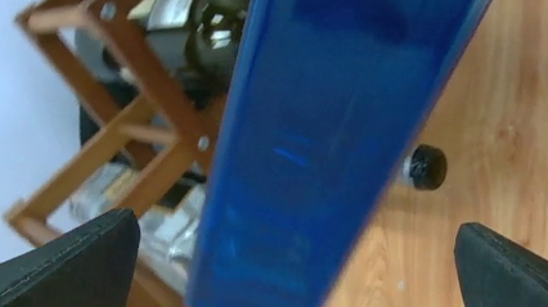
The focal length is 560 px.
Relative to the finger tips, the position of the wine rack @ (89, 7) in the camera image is higher.
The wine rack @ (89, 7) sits 9 inches from the gripper's fingertips.
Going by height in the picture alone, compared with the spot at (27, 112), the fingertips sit lower.
